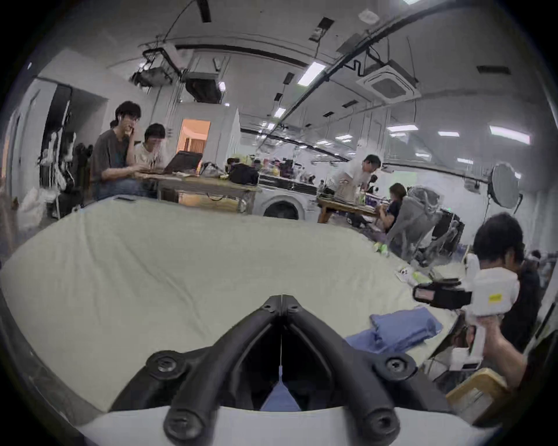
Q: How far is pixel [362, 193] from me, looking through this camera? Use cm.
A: 183.0 cm
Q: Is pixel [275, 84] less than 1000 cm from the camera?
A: Yes
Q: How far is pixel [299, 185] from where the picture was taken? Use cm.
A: 148.9 cm
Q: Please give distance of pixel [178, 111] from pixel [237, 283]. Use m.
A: 6.745 m
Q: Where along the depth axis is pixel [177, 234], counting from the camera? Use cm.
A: 57.7 cm
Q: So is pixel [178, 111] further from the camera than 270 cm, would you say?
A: Yes
